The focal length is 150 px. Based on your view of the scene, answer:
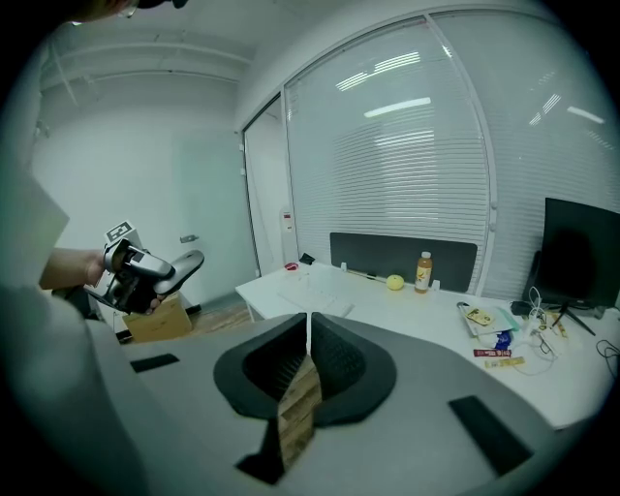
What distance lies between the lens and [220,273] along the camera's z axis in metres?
1.691

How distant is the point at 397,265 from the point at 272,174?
222.6 cm

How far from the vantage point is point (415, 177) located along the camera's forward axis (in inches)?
21.81

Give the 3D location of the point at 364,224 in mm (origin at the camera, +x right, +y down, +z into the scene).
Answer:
(297, -127, 786)

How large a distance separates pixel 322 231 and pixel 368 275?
1.403ft

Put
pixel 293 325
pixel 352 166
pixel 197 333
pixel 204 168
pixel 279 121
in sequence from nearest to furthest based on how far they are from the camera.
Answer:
pixel 293 325, pixel 352 166, pixel 197 333, pixel 204 168, pixel 279 121

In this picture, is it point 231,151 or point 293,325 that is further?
point 231,151

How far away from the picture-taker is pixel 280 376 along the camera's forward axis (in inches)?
2.90

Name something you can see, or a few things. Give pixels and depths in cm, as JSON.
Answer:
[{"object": "mouse", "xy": [182, 266], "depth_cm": 20.2}]

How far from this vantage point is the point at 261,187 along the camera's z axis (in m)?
2.111

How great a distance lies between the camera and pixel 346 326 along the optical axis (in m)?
0.082

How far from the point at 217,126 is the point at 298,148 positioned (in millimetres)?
1436

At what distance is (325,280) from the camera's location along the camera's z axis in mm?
828

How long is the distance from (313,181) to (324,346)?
3.349 ft

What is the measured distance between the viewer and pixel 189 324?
1276 mm

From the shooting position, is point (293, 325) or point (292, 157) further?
point (292, 157)

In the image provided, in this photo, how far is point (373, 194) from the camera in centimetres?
71.2

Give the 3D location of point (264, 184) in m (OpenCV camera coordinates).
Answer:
(-0.727, -0.977, 2.136)
